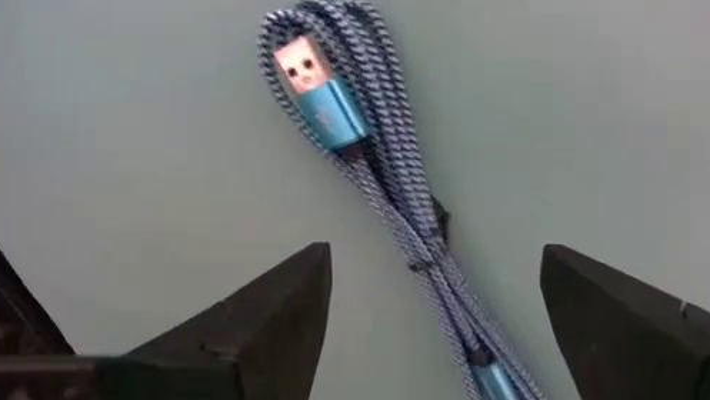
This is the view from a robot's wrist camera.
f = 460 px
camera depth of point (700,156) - 124 mm
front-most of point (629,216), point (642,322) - point (642,322)
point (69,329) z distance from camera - 187 mm
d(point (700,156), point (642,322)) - 86 mm
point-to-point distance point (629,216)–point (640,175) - 14 mm
